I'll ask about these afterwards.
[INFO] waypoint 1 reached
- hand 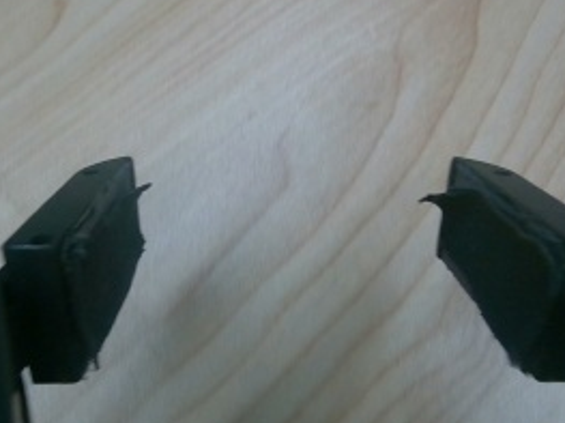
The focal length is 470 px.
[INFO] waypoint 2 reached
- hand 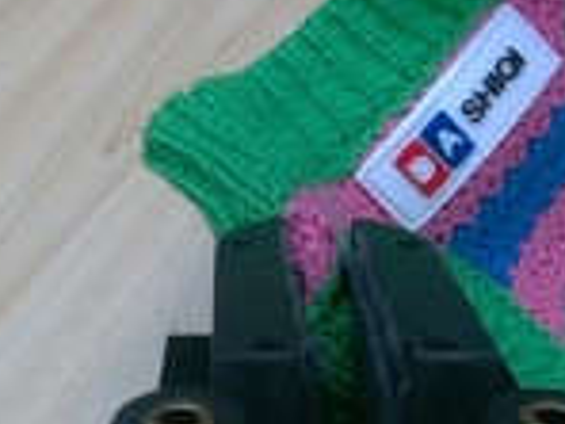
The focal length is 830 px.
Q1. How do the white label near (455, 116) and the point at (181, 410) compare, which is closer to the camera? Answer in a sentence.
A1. Checking the white label near (455, 116) against the point at (181, 410), the one with less depth is the point at (181, 410).

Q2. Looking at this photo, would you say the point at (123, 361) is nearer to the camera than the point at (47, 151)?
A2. yes

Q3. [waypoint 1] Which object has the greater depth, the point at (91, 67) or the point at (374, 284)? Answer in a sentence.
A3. In terms of distance to the camera, between the point at (91, 67) and the point at (374, 284) the larger belongs to the point at (91, 67).

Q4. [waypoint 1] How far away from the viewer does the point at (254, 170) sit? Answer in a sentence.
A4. The image puts the point at (254, 170) at a depth of 14.9 cm.

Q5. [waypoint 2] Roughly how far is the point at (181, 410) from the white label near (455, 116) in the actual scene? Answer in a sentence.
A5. The actual distance between the point at (181, 410) and the white label near (455, 116) is close to 7.4 cm.

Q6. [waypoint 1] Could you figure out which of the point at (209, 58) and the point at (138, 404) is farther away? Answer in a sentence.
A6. Given the point at (209, 58) and the point at (138, 404), the farther one from the lens is the point at (209, 58).

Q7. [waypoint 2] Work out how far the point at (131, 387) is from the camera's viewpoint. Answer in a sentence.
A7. In camera coordinates, the point at (131, 387) has a depth of 18.1 cm.

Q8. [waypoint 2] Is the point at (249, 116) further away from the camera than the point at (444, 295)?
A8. yes

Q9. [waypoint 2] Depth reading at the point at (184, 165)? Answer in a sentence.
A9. From where the picture was taken, the point at (184, 165) is about 11.0 cm away.

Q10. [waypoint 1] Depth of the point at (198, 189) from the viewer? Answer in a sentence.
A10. Along the camera's viewing axis, the point at (198, 189) is 14.6 cm out.

